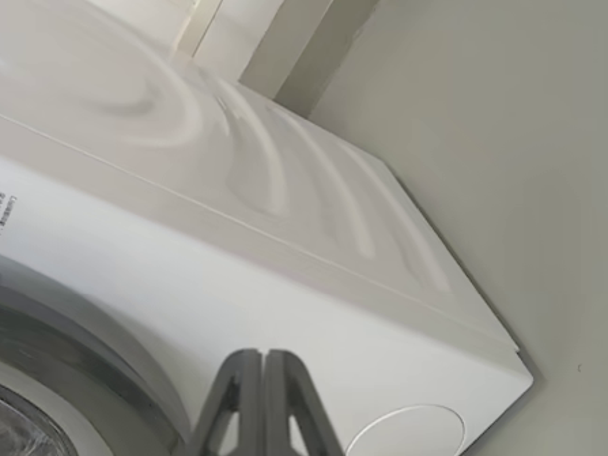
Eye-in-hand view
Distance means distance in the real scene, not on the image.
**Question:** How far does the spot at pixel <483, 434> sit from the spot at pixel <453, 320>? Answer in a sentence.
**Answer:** The segment joining the spot at pixel <453, 320> and the spot at pixel <483, 434> has a length of 126 millimeters.

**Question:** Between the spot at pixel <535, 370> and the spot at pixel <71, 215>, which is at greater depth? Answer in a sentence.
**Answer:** Between the spot at pixel <535, 370> and the spot at pixel <71, 215>, the more distant from the lens is the spot at pixel <535, 370>.

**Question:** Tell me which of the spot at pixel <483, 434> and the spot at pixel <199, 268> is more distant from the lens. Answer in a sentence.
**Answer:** As for the spot at pixel <483, 434> and the spot at pixel <199, 268>, the farther away is the spot at pixel <483, 434>.

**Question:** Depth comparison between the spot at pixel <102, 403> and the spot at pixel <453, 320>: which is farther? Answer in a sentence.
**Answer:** Between the spot at pixel <102, 403> and the spot at pixel <453, 320>, the greater distance from the camera belongs to the spot at pixel <453, 320>.

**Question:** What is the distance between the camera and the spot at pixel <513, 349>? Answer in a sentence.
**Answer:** The spot at pixel <513, 349> sits 551 millimeters from the camera.

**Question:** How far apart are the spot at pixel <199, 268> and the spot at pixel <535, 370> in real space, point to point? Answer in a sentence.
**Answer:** The distance separating the spot at pixel <199, 268> and the spot at pixel <535, 370> is roughly 315 millimeters.

